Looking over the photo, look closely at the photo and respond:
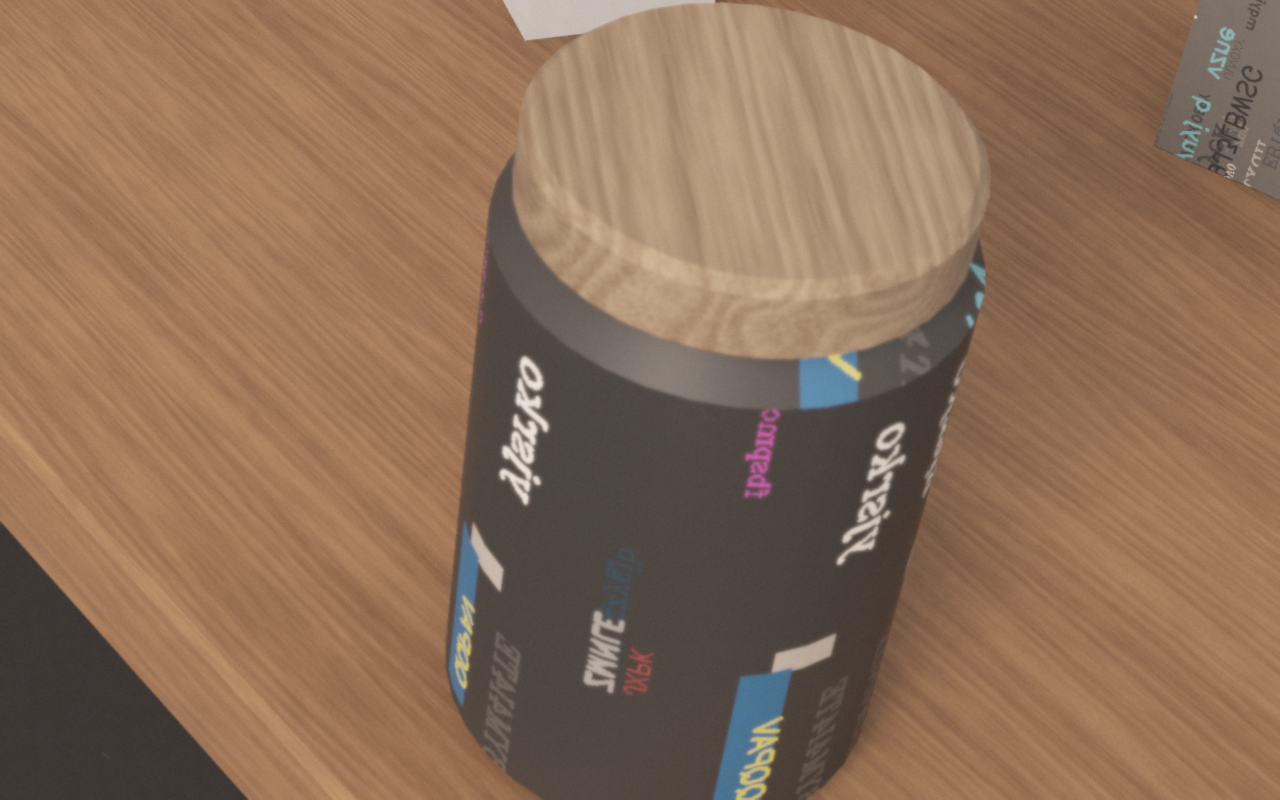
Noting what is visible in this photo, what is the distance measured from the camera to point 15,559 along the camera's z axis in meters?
1.379

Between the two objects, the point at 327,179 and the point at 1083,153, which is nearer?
the point at 327,179

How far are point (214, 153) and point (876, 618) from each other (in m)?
0.214

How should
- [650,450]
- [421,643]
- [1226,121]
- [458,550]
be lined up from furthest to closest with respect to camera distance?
[1226,121]
[421,643]
[458,550]
[650,450]

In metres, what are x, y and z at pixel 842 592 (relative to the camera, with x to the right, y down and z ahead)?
(0.032, 0.030, 0.395)

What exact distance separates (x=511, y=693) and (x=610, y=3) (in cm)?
23.1

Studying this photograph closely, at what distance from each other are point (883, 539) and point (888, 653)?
0.267 ft

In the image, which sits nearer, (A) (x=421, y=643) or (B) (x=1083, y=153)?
(A) (x=421, y=643)

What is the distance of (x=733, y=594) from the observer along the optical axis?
1.263ft

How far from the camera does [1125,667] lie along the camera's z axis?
0.474 metres

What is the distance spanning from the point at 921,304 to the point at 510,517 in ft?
0.251

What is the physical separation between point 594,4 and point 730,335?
260mm

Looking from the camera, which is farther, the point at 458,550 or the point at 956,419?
the point at 956,419

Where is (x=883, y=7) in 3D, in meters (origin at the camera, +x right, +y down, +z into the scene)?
(0.061, -0.098, 0.627)

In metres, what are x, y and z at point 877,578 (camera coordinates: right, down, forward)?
(0.038, 0.028, 0.400)

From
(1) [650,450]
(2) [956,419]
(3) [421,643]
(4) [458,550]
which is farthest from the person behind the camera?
(2) [956,419]

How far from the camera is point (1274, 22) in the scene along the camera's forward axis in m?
0.562

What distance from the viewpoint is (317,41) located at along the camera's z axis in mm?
589

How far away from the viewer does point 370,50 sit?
0.589 meters

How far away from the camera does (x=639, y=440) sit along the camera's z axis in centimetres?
36.6

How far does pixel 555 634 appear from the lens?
40.1 centimetres

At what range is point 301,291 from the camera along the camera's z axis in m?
0.524

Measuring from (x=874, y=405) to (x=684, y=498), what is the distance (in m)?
0.031
